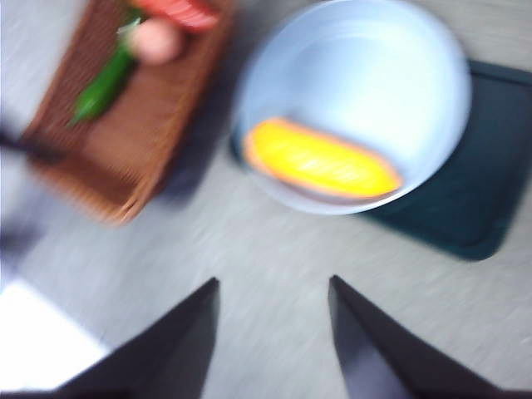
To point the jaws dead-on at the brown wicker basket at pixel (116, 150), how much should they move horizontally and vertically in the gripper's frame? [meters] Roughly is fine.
The sideways and vertical offset from the gripper's axis to the brown wicker basket at pixel (116, 150) is 0.19 m to the left and 0.04 m down.
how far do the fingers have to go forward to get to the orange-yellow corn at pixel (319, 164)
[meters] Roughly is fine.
Roughly 0.20 m ahead of the tips.
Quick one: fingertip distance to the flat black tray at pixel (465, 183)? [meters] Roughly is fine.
I estimate 0.25 m.
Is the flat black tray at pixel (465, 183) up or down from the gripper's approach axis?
In gripper coordinates, pointing straight at the flat black tray at pixel (465, 183) requires the gripper to move down.
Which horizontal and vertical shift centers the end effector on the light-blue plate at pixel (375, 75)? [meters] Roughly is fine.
Jog 0.09 m to the right and 0.05 m up.
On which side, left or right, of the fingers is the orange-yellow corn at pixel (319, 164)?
The answer is right.
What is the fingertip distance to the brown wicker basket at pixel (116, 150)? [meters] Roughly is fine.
My estimate: 0.39 m.
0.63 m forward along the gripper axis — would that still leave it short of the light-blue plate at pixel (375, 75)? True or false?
False.
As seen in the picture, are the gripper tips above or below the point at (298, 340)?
In the picture, the gripper tips are above the point at (298, 340).
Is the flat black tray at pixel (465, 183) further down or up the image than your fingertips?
The flat black tray at pixel (465, 183) is further up in the image.
